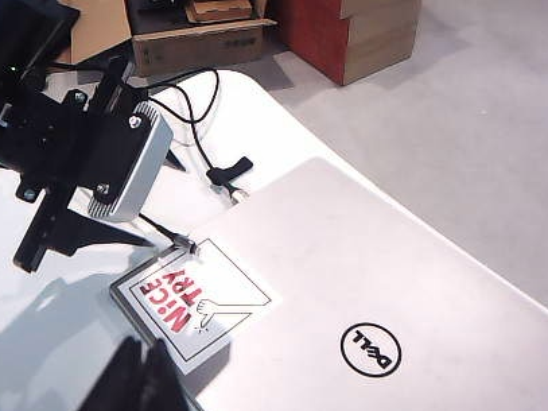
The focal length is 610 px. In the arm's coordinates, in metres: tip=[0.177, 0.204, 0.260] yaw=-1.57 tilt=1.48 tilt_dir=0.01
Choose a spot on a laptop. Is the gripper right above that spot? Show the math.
Laptop: pixel (380, 340)
Spot straight below the gripper: below the picture
Error right in the picture ~ 0.122 m
Error up in the picture ~ 0.199 m
Picture right, in the arm's axes = (cos(yaw), sin(yaw)) = (cos(-1.57), sin(-1.57)) = (0.001, -1.000)
Picture up, in the arm's axes = (-sin(yaw), cos(yaw)) = (1.000, 0.001)
Move = error right * picture right + error up * picture up = 0.122 * (0.001, -1.000) + 0.199 * (1.000, 0.001) = (0.199, -0.122) m
Goal = tip + move = (0.177, 0.204) + (0.199, -0.122) = (0.376, 0.082) m
Length of the move = sqrt(0.199**2 + (-0.122)**2) = 0.233 m
Lined up (within 0.02 m)? 0.233 >= 0.02, so no
